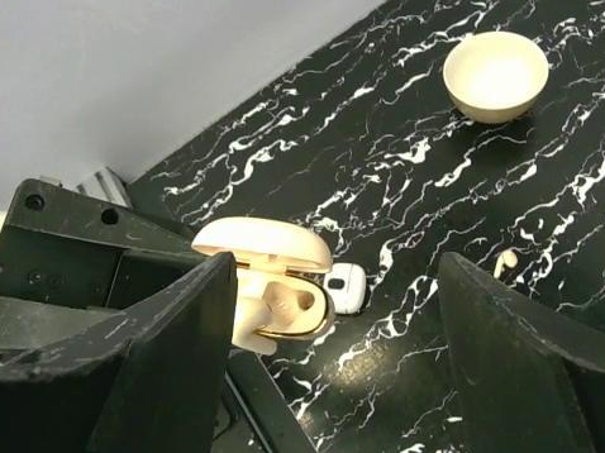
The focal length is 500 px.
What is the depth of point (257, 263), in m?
0.189
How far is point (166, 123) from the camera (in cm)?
71.5
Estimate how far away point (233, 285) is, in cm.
14.4
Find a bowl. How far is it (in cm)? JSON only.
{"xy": [495, 71], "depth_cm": 60.0}
